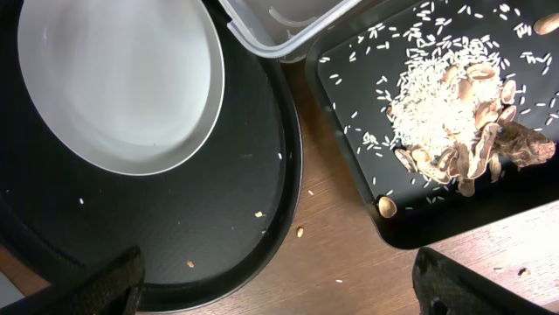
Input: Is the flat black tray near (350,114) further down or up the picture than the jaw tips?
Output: The flat black tray near (350,114) is further up in the picture.
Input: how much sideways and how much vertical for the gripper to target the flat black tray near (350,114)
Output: About 6.4 centimeters to the right and 0.1 centimeters up.
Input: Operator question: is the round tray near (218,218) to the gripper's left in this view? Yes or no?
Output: yes
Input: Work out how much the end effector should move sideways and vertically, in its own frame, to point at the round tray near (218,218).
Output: The in-plane displacement from the gripper axis to the round tray near (218,218) amounts to 6.2 centimeters to the left and 11.0 centimeters down.
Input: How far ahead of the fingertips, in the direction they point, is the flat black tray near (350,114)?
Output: Approx. 17.2 centimeters.
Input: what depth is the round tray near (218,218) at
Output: The round tray near (218,218) sits about 29.6 centimeters away.
